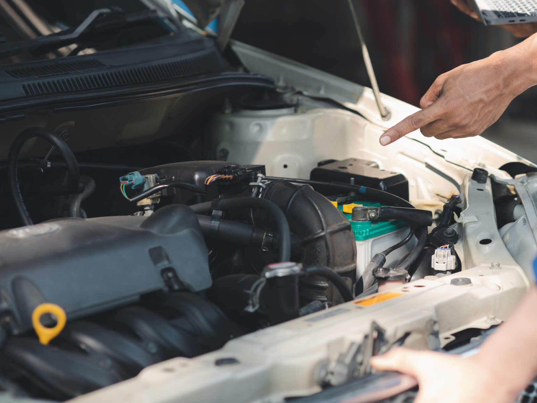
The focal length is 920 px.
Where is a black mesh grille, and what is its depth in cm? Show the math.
Position in the image: (127, 75)
Edges: (23, 90), (219, 62)
Size in pixels = √((219 - 23)² + (90 - 62)²) = 198 px
True size ≈ 31.4 cm
Depth = focal length · true size / size in pixels = 920 · 31.4 / 198 = 145.9 cm
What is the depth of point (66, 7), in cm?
175.0
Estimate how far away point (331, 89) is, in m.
1.751
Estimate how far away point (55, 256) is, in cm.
102.7
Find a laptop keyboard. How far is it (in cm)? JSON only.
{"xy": [521, 0], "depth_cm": 154.6}
